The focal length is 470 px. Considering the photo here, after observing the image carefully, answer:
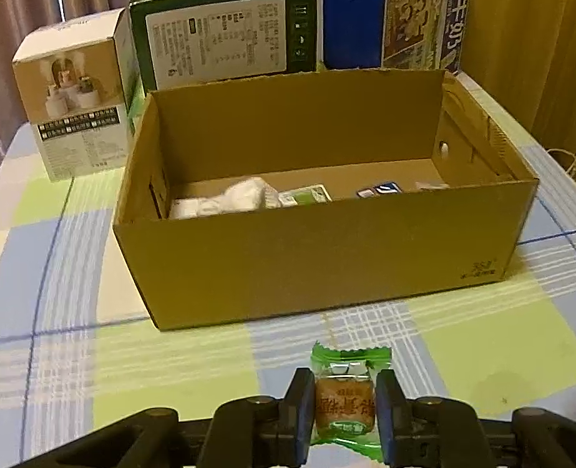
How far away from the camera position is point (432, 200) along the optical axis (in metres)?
0.34

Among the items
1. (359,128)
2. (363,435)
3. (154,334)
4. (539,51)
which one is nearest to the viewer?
(363,435)

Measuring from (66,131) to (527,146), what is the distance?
2.075 feet

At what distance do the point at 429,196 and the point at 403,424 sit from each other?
0.864ft

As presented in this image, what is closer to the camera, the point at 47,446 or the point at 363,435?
the point at 363,435

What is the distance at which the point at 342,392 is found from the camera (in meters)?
0.13

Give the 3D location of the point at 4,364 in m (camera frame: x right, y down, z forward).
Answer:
(-0.286, 0.120, 0.387)

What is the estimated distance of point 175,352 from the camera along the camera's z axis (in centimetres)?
39.7

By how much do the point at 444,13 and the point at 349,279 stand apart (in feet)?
1.57

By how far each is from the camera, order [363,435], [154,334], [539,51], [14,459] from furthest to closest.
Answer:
[539,51] > [154,334] > [14,459] > [363,435]

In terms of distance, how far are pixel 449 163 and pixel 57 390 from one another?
0.48m

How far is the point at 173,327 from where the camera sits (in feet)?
1.34

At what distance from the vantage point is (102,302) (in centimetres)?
44.0

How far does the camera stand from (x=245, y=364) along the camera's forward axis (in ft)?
1.26

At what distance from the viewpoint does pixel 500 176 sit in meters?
0.40

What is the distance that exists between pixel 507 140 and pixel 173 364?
35.8 cm

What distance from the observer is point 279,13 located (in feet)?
1.56

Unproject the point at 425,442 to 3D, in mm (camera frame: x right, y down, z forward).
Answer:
(29, 44, 89)

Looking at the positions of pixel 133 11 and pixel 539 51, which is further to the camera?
pixel 539 51

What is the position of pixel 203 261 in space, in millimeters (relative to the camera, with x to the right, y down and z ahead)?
(-65, 20, 353)

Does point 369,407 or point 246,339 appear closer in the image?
point 369,407

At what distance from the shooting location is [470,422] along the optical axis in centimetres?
8.4

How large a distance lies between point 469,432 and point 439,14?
26.56 inches
